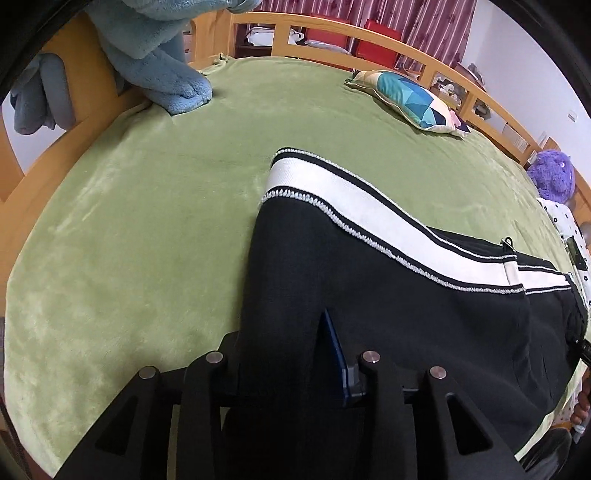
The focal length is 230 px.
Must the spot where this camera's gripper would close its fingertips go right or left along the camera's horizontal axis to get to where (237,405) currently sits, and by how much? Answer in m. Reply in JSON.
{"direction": "left", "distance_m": 0.019}

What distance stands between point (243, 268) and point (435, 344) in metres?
0.16

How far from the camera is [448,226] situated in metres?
0.24

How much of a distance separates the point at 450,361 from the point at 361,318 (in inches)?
3.39

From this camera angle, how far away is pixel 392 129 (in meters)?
0.40

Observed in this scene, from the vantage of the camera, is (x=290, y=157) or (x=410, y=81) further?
(x=410, y=81)

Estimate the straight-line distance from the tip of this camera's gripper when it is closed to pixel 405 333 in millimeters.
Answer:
81

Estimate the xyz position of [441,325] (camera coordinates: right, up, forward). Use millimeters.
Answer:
(118, -54, 146)

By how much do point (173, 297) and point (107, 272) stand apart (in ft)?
0.22

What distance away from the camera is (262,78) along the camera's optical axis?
1.632 feet

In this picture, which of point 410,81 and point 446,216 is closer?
point 446,216

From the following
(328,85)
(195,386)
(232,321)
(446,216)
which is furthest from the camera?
(328,85)

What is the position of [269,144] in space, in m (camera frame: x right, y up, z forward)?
(-0.030, 0.150, 0.276)

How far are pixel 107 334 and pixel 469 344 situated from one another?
283 millimetres

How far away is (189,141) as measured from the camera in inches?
10.29

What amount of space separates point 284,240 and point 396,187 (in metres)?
0.21

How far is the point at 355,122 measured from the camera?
375 millimetres

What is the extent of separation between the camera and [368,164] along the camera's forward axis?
0.29 m

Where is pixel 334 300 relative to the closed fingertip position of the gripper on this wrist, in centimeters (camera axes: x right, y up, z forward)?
(2.7, 0.7, 1.1)

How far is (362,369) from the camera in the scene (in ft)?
0.23

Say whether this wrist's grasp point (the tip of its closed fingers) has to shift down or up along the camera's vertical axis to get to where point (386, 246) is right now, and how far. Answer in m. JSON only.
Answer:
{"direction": "up", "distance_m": 0.043}

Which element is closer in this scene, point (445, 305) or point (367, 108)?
point (445, 305)

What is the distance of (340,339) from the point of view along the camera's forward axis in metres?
0.09

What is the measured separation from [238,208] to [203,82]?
0.35 m

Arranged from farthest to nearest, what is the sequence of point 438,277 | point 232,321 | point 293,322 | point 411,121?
point 411,121
point 438,277
point 232,321
point 293,322

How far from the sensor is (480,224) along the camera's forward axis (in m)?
0.27

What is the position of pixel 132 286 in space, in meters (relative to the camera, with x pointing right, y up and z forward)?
(-0.119, -0.022, 0.139)
